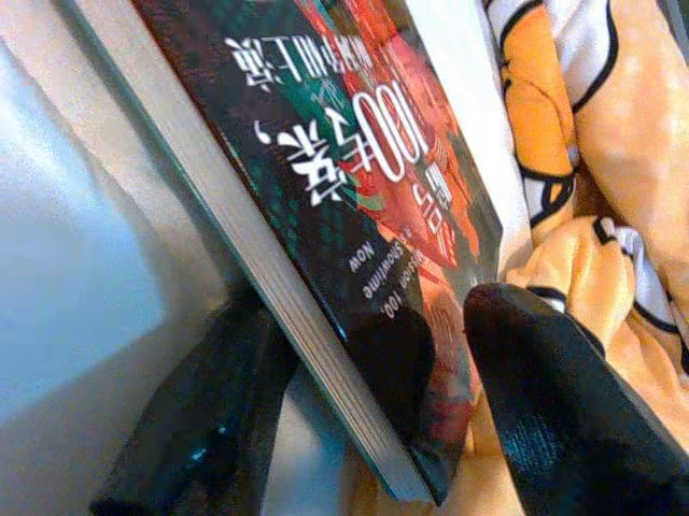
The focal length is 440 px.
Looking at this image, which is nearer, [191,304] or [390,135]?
[191,304]

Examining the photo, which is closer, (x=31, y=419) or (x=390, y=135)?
(x=31, y=419)

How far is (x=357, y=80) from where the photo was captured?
0.119 m

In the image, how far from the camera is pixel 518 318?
0.261 feet

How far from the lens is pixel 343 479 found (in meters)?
0.102

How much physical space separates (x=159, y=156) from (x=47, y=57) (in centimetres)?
2.1

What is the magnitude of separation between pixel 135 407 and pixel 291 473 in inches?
1.40

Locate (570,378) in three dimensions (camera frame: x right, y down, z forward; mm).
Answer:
(32, 18, 64)

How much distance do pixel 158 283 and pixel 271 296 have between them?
0.064 ft

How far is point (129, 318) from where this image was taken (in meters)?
0.072

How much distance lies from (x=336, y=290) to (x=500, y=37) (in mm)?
282

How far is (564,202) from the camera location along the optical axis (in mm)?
281

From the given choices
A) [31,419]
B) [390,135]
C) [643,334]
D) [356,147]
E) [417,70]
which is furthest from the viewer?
[643,334]

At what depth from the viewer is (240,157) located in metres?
0.070

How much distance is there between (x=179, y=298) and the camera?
7.7 cm

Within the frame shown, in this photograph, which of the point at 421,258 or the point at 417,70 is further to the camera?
the point at 417,70

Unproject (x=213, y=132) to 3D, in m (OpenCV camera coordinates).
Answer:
(-0.021, -0.020, 0.069)

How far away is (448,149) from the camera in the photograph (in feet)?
0.585

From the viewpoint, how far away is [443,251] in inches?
5.29

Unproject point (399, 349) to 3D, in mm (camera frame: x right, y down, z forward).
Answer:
(11, 19, 93)

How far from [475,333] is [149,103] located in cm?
8.0

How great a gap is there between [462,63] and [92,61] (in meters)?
0.214

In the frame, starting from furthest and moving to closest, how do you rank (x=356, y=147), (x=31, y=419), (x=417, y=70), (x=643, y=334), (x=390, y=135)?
(x=643, y=334) > (x=417, y=70) > (x=390, y=135) > (x=356, y=147) > (x=31, y=419)
